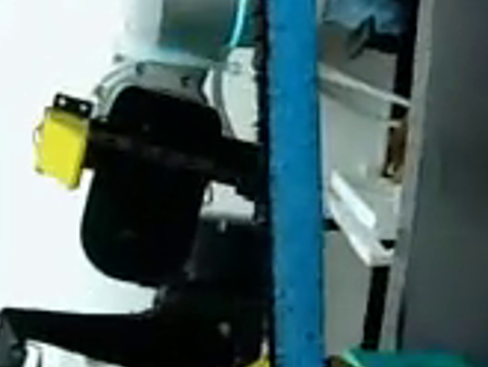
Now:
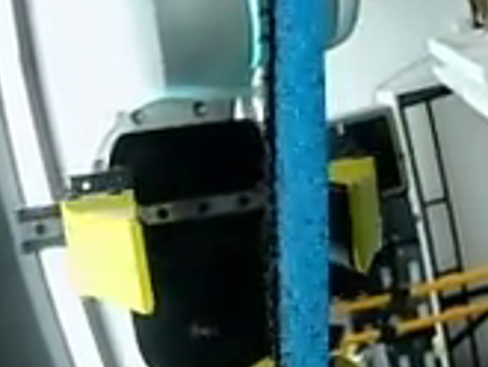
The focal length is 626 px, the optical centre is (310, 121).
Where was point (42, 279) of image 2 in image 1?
out of view
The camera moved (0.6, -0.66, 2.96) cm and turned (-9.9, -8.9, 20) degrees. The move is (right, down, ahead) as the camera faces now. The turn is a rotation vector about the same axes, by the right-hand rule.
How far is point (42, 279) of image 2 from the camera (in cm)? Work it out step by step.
Match in image 1: out of view, so can't triangulate
Estimated depth ≈ 283.3 cm
